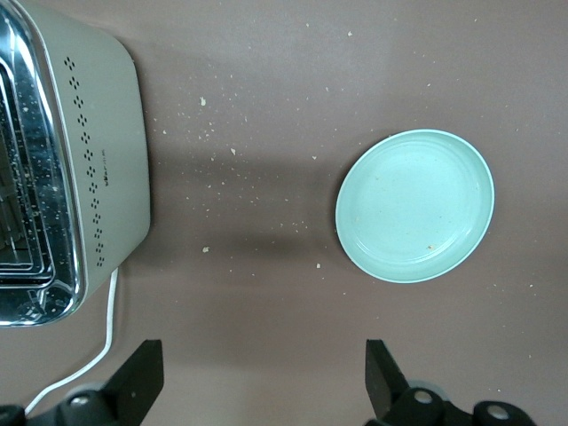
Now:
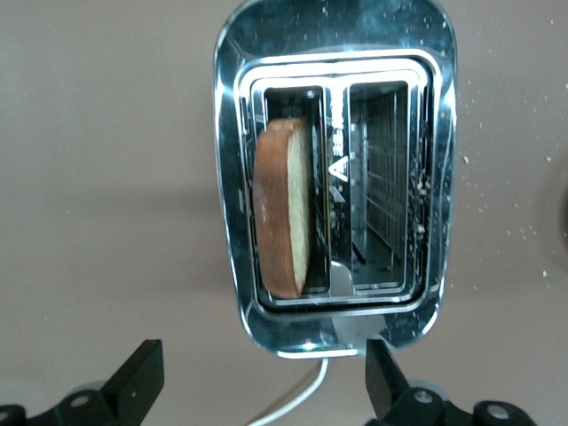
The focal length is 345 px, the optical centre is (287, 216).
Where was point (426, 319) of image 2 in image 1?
[64, 299]
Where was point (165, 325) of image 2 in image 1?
out of view
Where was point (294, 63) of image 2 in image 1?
out of view
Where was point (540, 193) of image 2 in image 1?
[310, 189]
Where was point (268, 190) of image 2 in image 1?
out of view
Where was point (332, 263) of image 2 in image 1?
out of view
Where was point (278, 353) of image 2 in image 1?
out of view
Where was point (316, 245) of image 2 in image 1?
out of view
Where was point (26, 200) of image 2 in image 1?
out of view
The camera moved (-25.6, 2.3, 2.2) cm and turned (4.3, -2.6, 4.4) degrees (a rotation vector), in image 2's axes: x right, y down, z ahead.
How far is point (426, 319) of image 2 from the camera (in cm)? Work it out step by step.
In image 1: (64, 299)
Lens distortion: small
Corrected for the turn = (64, 299) rotated by (-4.3, 2.6, -4.4) degrees = (89, 341)
Shift in x = 89 - 426 = -337 px
Pixels from centre = 89 - 287 = -198 px
Depth = (focal length * move right - pixels from centre * move ahead) / shift = (345 * (-25.6) - (-198) * 2.2) / (-337) = (-8832 - (-435.6)) / (-337) = -8396.4 / (-337) = 24.9 cm
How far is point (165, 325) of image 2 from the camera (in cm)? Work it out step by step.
In image 1: out of view, so can't triangulate
Depth by eye ~ 44.5 cm
